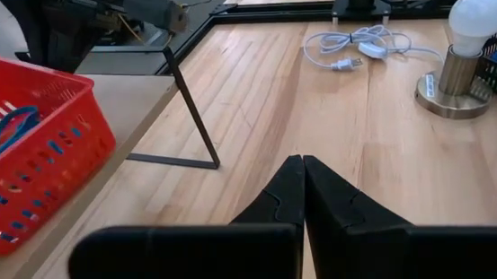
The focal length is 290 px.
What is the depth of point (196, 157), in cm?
41.5
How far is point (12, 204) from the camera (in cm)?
16.4
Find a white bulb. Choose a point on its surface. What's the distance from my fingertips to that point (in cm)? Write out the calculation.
Where the fingertips would meet: pixel (303, 171), depth ≈ 11.0 cm
White bulb: pixel (481, 10), depth ≈ 32.9 cm
Ahead = object depth - fingertip depth = 32.9 - 11.0 = 21.9 cm
Right of the fingertips ≈ 22.4 cm
Down from the fingertips ≈ -14.5 cm
Straight-line distance = √(ahead² + right² + down²) = √(21.9² + 22.4² + (-14.5)²) = 34.5 cm
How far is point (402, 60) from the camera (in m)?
0.52
